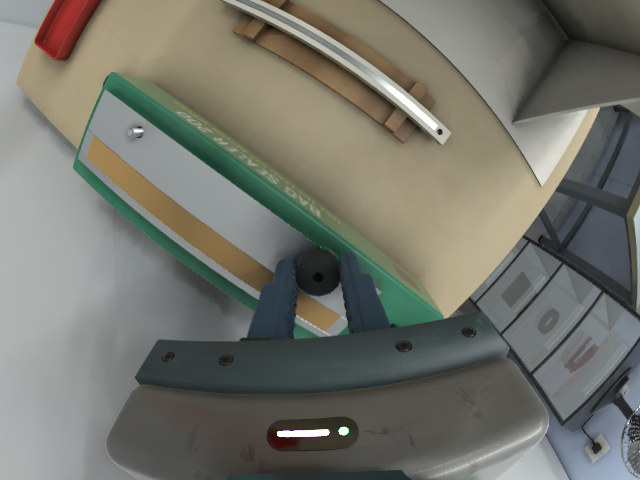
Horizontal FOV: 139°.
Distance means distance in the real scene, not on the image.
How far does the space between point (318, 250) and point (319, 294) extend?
2.7 cm

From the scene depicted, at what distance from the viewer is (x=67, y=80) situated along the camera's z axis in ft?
0.535

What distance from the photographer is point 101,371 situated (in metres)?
0.106

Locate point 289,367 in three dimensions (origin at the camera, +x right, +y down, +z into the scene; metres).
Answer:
(-0.008, 0.034, 0.064)

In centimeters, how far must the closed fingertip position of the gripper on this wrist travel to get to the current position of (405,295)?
7.7

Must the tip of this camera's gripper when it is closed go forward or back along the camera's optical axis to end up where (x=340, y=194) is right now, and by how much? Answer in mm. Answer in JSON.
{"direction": "forward", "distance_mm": 63}

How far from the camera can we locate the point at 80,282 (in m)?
0.136

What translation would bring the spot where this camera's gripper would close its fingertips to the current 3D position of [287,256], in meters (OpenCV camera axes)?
(-0.020, -0.008, 0.005)

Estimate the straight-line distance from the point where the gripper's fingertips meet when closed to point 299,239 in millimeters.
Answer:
22

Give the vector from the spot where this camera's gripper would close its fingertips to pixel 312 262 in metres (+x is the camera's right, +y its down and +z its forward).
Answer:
(-0.003, -0.006, -0.013)

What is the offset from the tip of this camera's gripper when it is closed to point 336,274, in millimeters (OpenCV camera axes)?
(11, 2, -10)

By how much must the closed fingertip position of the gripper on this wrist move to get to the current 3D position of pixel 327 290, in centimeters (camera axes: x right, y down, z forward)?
(0.6, 1.2, -0.6)

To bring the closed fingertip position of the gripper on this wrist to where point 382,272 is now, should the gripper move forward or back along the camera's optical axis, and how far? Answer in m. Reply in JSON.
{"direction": "forward", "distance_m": 0.022}

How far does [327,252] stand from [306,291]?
2.7 centimetres

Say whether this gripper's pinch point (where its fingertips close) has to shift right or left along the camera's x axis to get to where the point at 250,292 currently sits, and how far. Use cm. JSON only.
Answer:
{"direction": "left", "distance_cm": 4.7}

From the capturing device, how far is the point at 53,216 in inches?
5.73

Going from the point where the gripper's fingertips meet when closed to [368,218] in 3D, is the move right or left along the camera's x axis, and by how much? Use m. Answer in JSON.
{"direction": "right", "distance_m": 0.045}

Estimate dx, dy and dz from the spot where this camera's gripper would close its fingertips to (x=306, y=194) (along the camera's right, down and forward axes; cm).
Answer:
(-1.0, -5.5, 4.9)

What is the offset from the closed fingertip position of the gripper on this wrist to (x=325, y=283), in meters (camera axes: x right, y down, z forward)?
(0.005, 0.007, -0.008)

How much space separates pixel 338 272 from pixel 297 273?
24 millimetres
